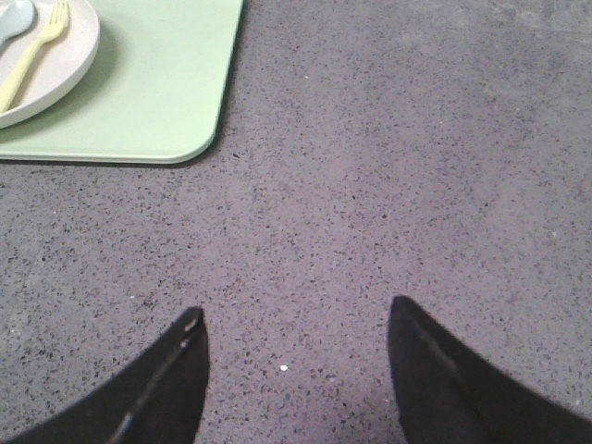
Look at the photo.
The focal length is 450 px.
What's the distance to the spot at pixel [394, 261] from the camera position? A rough figure will do. Say it as you would aloud.
=> three hundred millimetres
With the spot at pixel [161, 431] as zero, what's the depth of the spot at pixel [19, 282]? A rough figure will do. Say it as you would aloud.
=> two hundred eighteen millimetres
The spot at pixel [239, 123] is less than 250 millimetres from camera, true? Yes or no?
=> no
